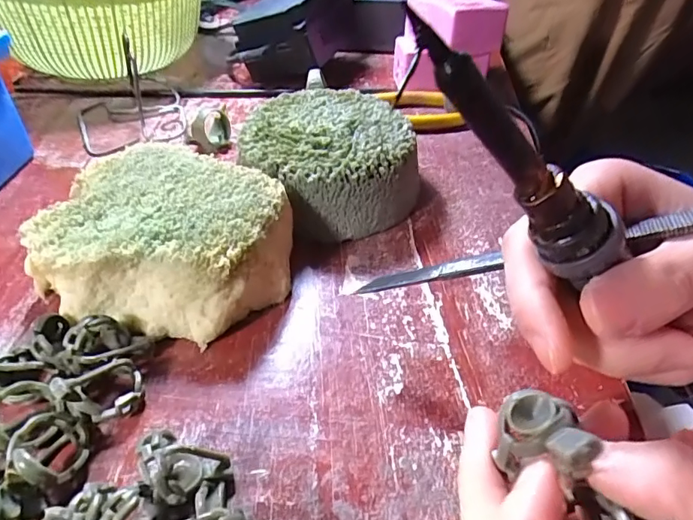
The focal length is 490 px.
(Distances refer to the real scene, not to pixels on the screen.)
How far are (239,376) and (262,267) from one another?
50mm

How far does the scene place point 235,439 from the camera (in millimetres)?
192

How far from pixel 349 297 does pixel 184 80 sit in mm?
290

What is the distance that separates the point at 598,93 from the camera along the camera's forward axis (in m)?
0.643

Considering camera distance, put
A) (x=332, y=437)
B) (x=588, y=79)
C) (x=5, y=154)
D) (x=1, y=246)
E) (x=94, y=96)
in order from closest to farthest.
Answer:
(x=332, y=437), (x=1, y=246), (x=5, y=154), (x=94, y=96), (x=588, y=79)

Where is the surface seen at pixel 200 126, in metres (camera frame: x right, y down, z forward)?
(-0.098, -0.090, 0.330)

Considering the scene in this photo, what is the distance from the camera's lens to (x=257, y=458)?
0.610 ft

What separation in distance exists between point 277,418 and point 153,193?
12.4 cm

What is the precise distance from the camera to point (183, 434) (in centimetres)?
19.3

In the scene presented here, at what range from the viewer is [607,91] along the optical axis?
64.3cm

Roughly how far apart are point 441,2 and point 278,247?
0.819ft

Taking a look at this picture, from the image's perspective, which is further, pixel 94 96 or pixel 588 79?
pixel 588 79

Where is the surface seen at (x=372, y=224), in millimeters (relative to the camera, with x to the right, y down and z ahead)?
(15, -20, 275)

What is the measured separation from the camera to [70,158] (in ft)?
1.104

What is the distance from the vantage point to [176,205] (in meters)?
0.231

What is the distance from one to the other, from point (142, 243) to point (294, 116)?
12.2 cm

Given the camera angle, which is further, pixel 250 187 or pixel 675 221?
pixel 250 187

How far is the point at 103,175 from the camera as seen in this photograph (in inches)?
9.76

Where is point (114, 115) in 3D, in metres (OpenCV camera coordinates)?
(-0.177, -0.110, 0.373)

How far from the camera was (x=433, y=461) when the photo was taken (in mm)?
186

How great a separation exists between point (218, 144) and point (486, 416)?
273mm

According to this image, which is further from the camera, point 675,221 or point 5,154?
point 5,154

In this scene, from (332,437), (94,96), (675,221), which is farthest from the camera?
(94,96)
